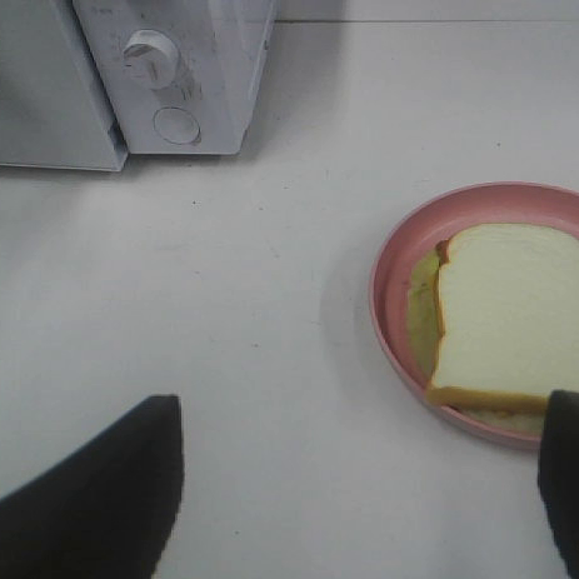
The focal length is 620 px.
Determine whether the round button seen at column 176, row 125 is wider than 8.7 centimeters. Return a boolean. False
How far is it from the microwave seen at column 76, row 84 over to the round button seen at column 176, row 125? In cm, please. 7.6
